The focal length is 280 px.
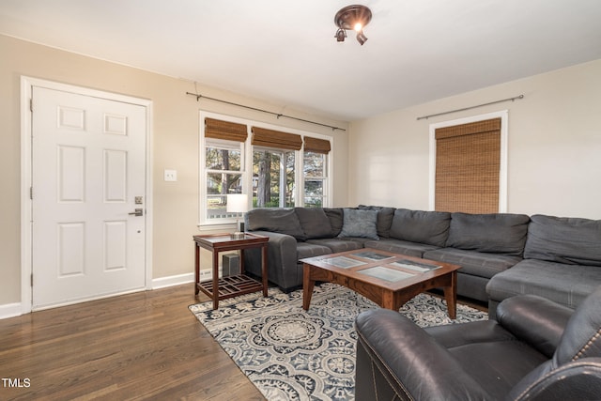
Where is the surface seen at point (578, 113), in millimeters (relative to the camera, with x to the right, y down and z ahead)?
(2837, -890, 2855)

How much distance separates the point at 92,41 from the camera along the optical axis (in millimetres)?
2508

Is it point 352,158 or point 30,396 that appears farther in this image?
point 352,158

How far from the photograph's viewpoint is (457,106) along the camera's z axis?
12.3 ft

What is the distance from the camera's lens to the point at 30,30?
2344 millimetres

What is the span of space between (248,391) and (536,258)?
9.59 feet

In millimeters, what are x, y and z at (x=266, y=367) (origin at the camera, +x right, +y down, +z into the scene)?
(-213, 1040, 1744)

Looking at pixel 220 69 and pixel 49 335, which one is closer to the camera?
pixel 49 335

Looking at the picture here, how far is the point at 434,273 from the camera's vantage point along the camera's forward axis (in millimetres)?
2236

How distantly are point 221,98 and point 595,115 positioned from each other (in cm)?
406

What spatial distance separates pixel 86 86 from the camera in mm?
2777

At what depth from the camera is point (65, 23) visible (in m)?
2.24

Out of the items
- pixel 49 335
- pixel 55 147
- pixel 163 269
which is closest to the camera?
pixel 49 335

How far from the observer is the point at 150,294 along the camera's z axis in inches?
118

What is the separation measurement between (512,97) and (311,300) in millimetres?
3266

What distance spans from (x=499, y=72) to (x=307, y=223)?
2.81 meters

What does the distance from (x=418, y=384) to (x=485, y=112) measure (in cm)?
370

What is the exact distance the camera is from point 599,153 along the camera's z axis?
2.75 meters

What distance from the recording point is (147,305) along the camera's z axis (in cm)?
270

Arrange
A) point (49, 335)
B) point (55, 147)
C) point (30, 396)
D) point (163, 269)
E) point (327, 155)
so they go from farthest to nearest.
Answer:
point (327, 155) → point (163, 269) → point (55, 147) → point (49, 335) → point (30, 396)

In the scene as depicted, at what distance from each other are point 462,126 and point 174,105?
3649 millimetres

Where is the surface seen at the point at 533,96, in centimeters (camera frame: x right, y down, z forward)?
(260, -116, 312)

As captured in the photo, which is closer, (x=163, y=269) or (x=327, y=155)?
(x=163, y=269)
